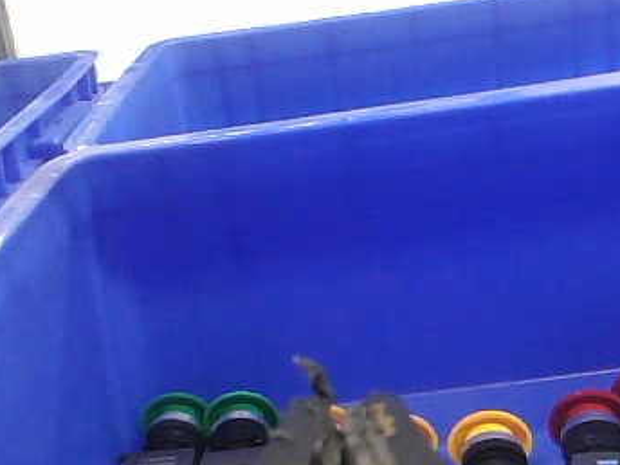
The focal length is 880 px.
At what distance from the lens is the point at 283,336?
0.46 meters

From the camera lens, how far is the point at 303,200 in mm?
431

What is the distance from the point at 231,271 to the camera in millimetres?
444

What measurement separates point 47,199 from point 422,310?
192 mm

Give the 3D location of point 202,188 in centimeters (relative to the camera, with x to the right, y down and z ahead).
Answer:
(-5.2, -2.1, 42.8)

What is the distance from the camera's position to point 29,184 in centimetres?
39.2

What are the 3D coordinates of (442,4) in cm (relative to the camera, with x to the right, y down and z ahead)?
(10.8, -18.5, 71.9)

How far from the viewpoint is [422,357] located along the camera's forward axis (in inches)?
18.28

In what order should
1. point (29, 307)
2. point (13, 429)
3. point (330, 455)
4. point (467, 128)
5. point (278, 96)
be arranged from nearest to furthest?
point (330, 455) < point (13, 429) < point (29, 307) < point (467, 128) < point (278, 96)

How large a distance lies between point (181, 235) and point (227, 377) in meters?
0.08

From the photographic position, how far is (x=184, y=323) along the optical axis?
0.45 metres

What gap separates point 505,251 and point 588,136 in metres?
0.07

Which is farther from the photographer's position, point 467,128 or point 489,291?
point 489,291

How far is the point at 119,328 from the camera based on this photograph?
440 mm

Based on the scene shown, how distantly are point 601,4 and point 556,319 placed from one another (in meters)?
0.36

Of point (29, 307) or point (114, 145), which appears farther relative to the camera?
point (114, 145)

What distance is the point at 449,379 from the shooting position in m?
0.47

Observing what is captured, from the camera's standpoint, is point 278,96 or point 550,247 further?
point 278,96

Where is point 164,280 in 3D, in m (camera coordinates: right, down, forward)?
(-0.073, 0.024, 0.444)

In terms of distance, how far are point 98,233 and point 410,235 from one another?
0.15m

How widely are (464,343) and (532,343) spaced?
3.6 cm

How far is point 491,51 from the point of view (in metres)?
0.73

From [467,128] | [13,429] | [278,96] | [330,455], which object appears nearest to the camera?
[330,455]
